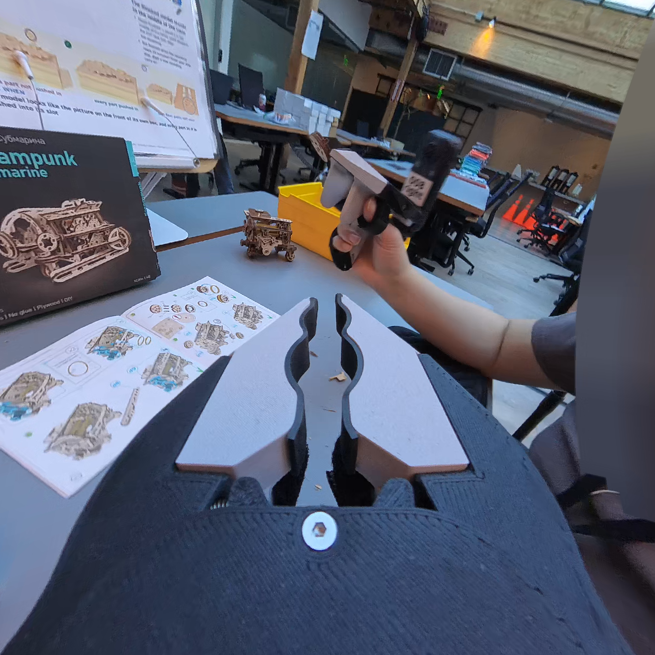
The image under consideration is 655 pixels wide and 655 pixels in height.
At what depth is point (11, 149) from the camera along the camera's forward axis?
0.868 feet

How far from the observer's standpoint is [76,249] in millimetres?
328

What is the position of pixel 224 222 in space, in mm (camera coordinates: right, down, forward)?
(-230, -236, 662)

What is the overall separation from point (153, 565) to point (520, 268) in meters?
5.281

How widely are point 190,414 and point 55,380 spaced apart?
29.8 cm

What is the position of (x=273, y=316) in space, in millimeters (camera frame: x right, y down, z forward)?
(-83, -18, 456)

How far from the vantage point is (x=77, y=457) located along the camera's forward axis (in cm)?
23.7

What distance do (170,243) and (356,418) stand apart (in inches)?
22.22

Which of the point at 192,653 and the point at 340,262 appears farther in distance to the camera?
the point at 340,262

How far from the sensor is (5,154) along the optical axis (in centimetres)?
26.2

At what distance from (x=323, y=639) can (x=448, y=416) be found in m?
0.051

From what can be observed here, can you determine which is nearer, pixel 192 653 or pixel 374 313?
pixel 192 653

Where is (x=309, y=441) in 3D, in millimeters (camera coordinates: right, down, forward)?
(-18, 119, 311)

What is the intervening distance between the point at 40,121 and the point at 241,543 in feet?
1.532

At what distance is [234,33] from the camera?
444.0 centimetres

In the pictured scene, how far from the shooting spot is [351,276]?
64.5 cm

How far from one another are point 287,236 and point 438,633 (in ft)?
1.942

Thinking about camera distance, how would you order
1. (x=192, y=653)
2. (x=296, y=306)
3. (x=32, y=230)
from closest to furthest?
1. (x=192, y=653)
2. (x=296, y=306)
3. (x=32, y=230)

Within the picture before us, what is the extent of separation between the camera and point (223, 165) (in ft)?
8.718

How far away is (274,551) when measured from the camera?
48 millimetres

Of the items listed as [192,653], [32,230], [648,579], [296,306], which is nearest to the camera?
[192,653]

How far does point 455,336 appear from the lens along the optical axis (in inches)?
17.42

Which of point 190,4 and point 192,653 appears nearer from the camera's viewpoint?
point 192,653
